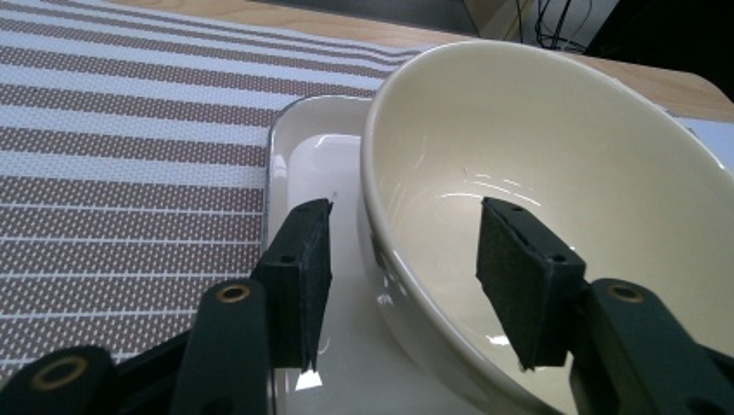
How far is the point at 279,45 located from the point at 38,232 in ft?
0.50

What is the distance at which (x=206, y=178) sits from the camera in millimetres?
149

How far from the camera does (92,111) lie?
0.504ft

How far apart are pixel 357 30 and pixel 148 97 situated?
16.1 centimetres

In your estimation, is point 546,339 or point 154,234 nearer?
point 546,339

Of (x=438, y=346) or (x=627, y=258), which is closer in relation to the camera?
(x=438, y=346)

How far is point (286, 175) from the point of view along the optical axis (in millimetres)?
154

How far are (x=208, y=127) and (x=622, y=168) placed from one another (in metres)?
0.17

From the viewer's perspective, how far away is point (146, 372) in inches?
2.42

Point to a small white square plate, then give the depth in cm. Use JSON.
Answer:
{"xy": [315, 147], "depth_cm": 16.9}

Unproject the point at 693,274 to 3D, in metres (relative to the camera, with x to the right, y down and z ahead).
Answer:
(0.103, 0.021, 0.117)

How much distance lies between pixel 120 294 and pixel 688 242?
0.18 metres

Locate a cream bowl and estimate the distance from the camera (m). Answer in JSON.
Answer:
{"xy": [554, 173], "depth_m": 0.146}

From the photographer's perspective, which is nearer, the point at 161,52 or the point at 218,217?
the point at 218,217

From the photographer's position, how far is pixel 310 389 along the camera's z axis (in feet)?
0.37

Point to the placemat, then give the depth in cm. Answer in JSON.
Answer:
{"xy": [130, 130], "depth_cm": 15.4}

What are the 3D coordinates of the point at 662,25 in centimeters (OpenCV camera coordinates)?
(75.9, -46.7, 95.4)

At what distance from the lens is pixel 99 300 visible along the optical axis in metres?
0.12

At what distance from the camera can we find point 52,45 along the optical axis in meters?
0.17

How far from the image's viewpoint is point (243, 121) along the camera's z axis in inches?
6.70
